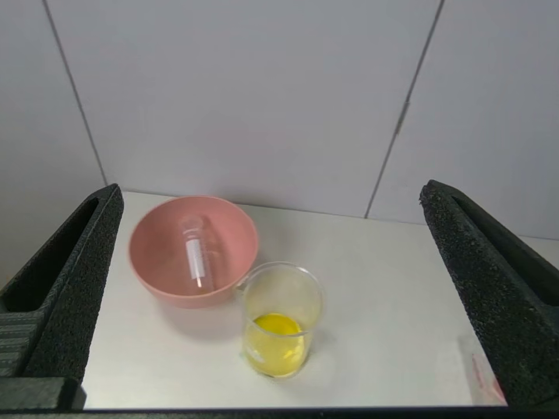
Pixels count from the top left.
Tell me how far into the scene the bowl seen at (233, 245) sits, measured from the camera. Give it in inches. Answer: The depth is 18.9in.
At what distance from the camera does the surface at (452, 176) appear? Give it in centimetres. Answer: Somewhere near 49.8cm.
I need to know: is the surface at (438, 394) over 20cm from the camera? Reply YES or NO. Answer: YES
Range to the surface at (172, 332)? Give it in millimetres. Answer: About 434mm.
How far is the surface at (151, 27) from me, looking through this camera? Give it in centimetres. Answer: Roughly 38.0cm.
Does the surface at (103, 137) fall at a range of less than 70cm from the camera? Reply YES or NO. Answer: YES
